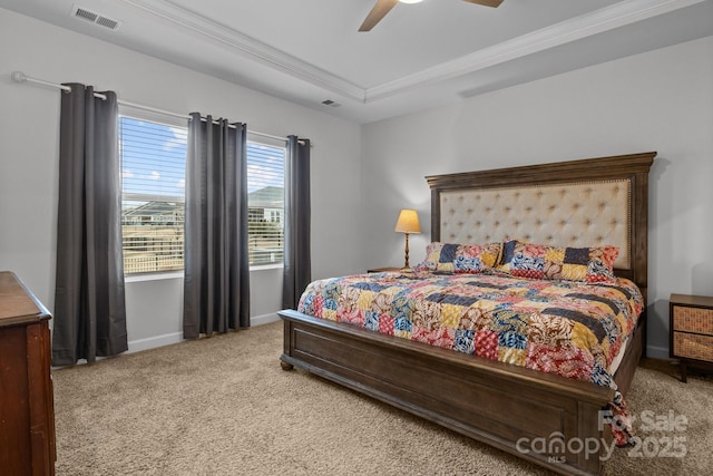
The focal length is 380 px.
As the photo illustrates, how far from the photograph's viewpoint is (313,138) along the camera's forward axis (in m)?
4.79

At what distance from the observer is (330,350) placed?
2545 millimetres

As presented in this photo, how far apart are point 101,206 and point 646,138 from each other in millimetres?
4507

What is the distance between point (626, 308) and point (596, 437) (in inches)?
46.4

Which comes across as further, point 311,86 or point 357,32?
point 311,86

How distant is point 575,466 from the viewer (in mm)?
1528

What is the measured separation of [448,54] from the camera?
352 centimetres

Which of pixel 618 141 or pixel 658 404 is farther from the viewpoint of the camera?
pixel 618 141

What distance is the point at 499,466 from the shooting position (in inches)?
67.2

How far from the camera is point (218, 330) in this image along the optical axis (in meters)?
3.73

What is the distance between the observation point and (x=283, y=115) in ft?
14.6

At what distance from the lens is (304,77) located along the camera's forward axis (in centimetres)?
383

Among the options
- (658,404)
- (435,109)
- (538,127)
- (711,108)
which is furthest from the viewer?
(435,109)

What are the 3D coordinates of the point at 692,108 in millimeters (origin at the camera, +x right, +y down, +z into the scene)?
(2664, -1025, 3035)

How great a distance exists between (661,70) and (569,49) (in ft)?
2.54

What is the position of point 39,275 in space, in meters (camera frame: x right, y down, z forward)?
(-2.32, 0.28, 2.80)

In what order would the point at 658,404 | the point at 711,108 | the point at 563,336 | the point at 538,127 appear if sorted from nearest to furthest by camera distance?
1. the point at 563,336
2. the point at 658,404
3. the point at 711,108
4. the point at 538,127

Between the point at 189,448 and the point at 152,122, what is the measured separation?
2767mm

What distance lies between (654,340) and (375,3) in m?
3.46

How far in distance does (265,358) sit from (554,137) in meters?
3.36

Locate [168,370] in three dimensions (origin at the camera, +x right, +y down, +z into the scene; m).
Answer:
(-1.40, 0.99, 2.86)

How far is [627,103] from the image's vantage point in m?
3.31

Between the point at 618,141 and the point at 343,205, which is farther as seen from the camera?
the point at 343,205
